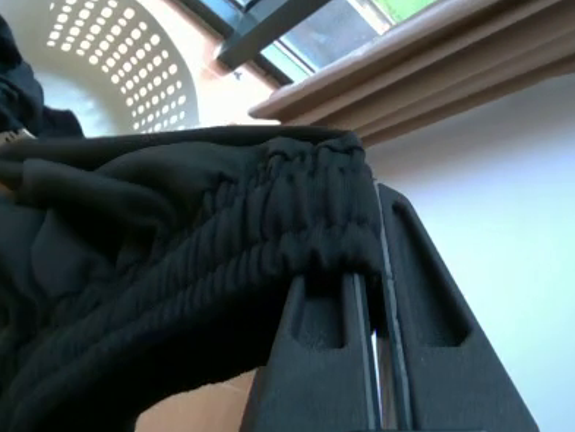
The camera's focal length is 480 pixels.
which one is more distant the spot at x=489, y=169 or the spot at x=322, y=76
The spot at x=322, y=76.
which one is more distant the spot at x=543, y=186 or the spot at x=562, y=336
The spot at x=543, y=186.
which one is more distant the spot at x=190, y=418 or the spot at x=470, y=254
The spot at x=190, y=418.
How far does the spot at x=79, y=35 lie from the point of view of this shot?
Around 1114 mm.
